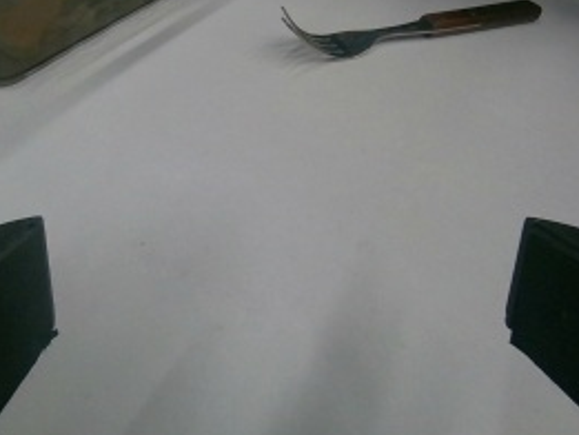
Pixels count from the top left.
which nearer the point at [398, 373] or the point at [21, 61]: point at [398, 373]
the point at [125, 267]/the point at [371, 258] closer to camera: point at [125, 267]
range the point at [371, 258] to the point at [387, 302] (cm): 1.8
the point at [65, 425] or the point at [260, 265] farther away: point at [260, 265]
